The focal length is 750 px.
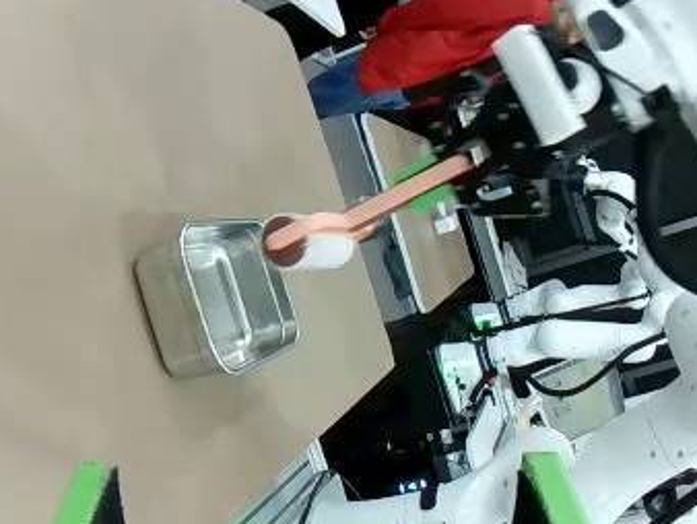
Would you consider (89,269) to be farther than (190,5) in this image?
No

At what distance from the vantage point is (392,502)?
1.035m

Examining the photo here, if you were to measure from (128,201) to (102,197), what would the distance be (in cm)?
3.8

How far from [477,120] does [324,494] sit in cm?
72.0

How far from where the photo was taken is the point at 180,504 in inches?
21.51

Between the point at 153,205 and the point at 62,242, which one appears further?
the point at 153,205

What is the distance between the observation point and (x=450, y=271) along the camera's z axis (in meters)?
2.518

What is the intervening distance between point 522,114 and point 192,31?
0.467 metres

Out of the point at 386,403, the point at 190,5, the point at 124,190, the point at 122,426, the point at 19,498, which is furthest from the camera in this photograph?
the point at 386,403

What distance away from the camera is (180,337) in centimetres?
56.8

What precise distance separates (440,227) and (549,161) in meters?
2.023

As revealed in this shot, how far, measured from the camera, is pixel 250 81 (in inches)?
38.32

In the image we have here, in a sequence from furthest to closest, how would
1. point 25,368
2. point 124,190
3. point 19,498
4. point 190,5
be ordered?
point 190,5 → point 124,190 → point 25,368 → point 19,498

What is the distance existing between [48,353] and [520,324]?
1.829m

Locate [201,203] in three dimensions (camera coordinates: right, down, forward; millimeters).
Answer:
(-146, -59, 731)

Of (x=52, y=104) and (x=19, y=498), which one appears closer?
(x=19, y=498)

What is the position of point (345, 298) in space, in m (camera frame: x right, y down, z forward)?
(-0.004, 0.051, 1.065)

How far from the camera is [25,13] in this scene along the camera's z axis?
1.757 feet

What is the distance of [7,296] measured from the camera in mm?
440

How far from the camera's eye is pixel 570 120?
0.452m

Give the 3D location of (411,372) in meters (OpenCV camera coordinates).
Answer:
(0.175, 0.304, 2.050)

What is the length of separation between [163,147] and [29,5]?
0.197m

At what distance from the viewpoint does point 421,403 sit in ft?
6.673
